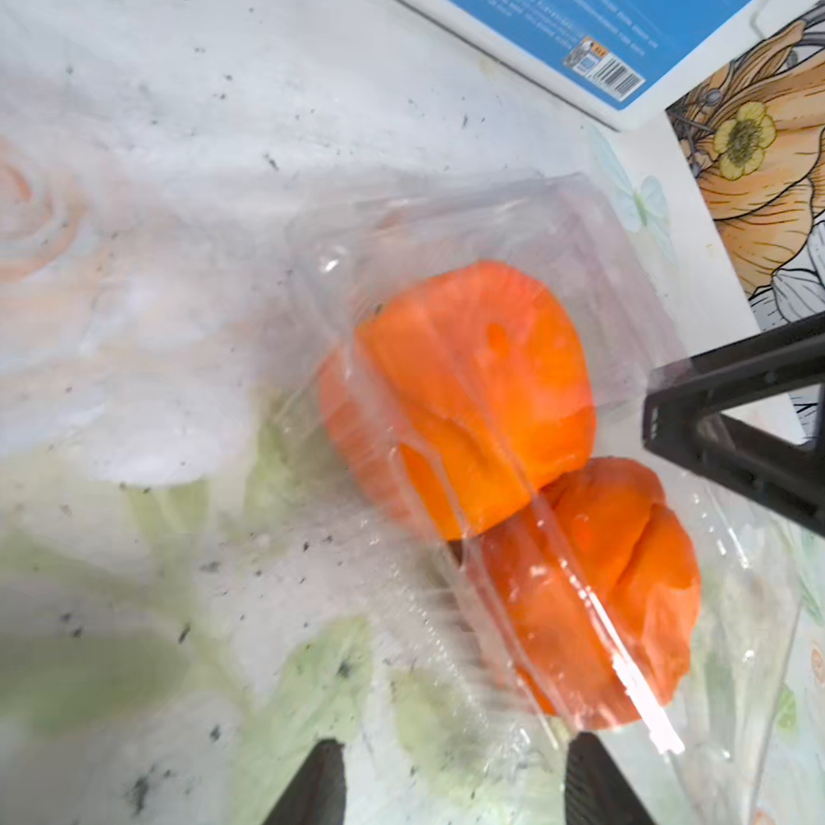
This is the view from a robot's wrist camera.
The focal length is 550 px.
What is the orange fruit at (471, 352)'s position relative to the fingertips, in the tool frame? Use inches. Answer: 0.1 right, then 1.9 up, then 2.7 forward
